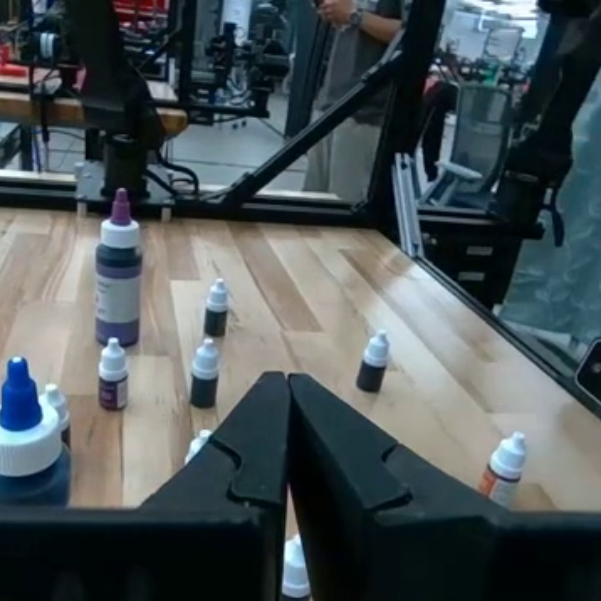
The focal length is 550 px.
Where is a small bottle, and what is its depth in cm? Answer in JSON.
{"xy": [114, 363], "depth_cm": 34.8}
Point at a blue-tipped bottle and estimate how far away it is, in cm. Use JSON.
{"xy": [26, 460], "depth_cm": 19.1}
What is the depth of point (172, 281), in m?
0.55
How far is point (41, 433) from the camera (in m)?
0.20
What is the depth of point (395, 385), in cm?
42.9
